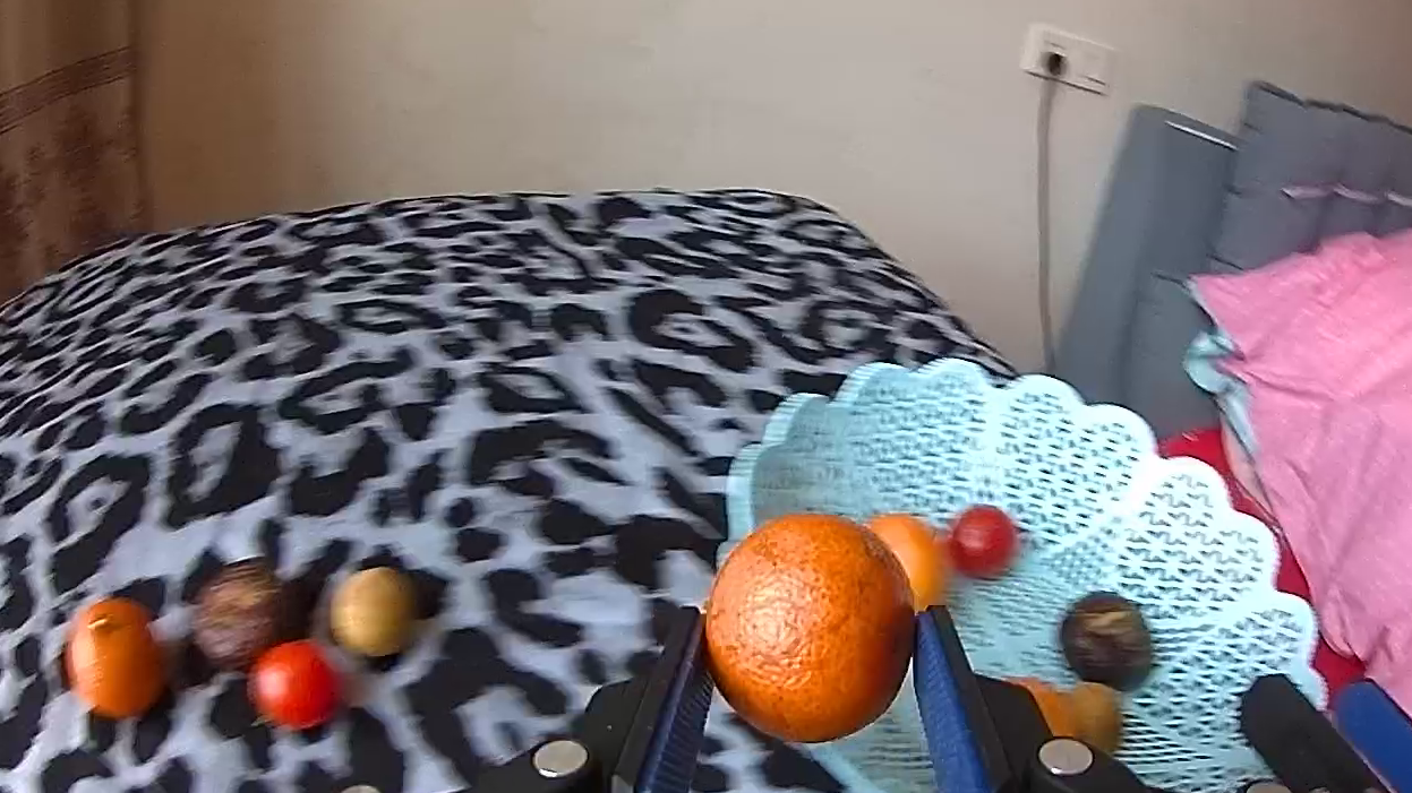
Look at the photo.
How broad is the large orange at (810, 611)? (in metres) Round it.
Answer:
0.03 metres
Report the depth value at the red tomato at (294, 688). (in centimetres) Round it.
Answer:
15 centimetres
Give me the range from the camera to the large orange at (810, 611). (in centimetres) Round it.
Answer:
11 centimetres
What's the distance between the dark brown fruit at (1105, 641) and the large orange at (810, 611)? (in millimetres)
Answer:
166 millimetres
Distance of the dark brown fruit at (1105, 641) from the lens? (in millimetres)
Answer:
227 millimetres
